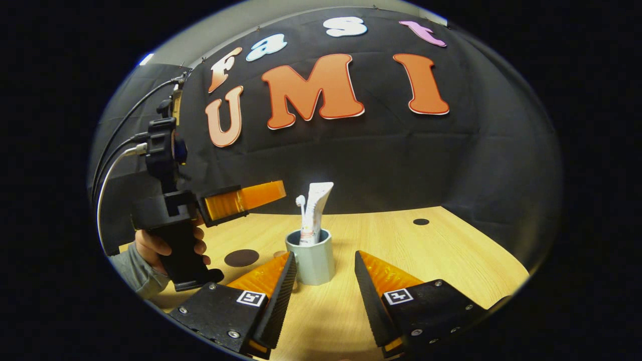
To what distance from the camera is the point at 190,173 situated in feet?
2.226

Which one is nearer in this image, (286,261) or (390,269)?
(390,269)

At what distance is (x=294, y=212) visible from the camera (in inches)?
27.93

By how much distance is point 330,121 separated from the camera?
1.693ft

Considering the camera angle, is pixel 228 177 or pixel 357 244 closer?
pixel 357 244

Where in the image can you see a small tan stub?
(279, 254)

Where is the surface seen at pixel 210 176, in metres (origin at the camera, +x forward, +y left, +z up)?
(0.749, 0.621, 0.055)

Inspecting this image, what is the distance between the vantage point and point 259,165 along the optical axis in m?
0.655

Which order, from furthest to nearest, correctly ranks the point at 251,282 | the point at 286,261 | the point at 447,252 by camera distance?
the point at 447,252, the point at 286,261, the point at 251,282

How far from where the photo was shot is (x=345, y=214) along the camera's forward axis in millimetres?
643

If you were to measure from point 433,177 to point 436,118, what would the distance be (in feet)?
0.818

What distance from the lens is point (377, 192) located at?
0.582m

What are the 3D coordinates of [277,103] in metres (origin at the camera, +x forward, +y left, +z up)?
(0.525, 0.170, 0.351)

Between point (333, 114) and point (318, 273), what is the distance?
1.692 feet

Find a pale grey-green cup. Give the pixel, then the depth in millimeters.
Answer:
(310, 259), 229 millimeters

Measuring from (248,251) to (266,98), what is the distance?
0.614 metres

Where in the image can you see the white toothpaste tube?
(313, 210)

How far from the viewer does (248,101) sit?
545 mm

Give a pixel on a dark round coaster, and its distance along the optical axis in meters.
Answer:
(242, 257), 0.336 meters

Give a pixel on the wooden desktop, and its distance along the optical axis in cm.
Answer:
(431, 261), 23.1 cm

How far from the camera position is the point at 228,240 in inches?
17.22

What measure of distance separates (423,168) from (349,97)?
383 mm
